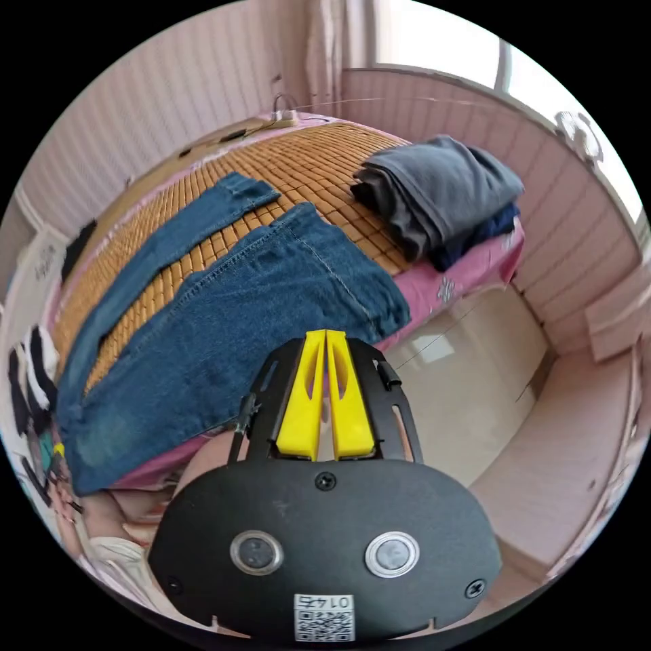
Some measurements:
[request] So how far is point (249, 234) from point (251, 363)?
A. 12 centimeters
B. 20 centimeters
[reply] B
[request] I want to know how far point (203, 336) is from point (456, 198).
A. 14 centimeters
B. 23 centimeters
C. 67 centimeters
D. 39 centimeters
[reply] D
[request] depth from camera for point (257, 214)
A. 15 centimeters
B. 22 centimeters
C. 43 centimeters
D. 31 centimeters
[reply] D
[request] If you measured from the camera, how much farther would point (249, 234) be than point (252, 342)?
A. 2 centimeters
B. 5 centimeters
C. 11 centimeters
[reply] B
[request] Of point (251, 363) and point (388, 260), which has the smaller depth?
A. point (388, 260)
B. point (251, 363)
[reply] B
[request] how far away is point (456, 198) from the camera in this shot
A. 8 centimeters
B. 12 centimeters
C. 19 centimeters
[reply] C
[request] How far is point (203, 336) from me, looking through this camera?
A. 10 centimeters
B. 22 centimeters
C. 5 centimeters
[reply] B
